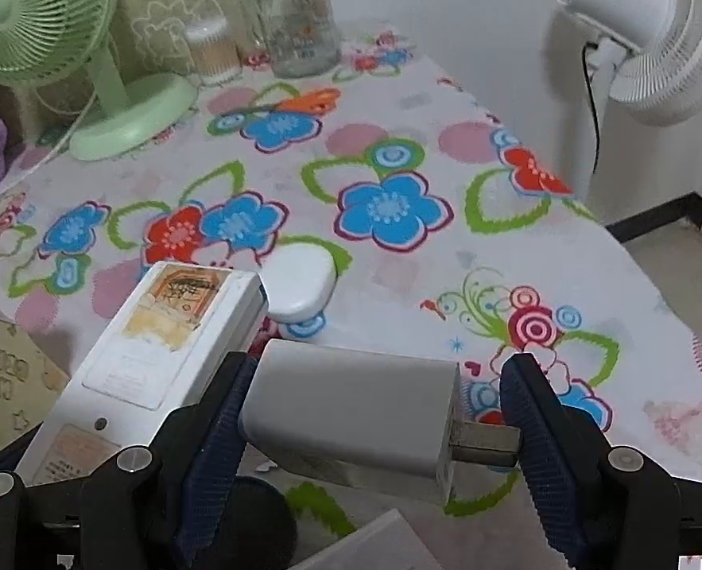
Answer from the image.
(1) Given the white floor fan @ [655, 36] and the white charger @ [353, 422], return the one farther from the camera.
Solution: white floor fan
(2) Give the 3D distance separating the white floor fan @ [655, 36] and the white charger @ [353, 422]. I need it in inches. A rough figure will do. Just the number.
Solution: 27
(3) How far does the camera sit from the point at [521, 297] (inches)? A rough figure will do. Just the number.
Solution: 11
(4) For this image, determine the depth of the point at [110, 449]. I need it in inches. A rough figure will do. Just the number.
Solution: 5
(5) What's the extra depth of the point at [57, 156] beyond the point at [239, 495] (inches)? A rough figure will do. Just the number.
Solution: 13
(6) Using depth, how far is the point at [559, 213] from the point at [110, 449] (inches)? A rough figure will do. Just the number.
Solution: 12
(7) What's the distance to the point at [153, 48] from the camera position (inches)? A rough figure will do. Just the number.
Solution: 22
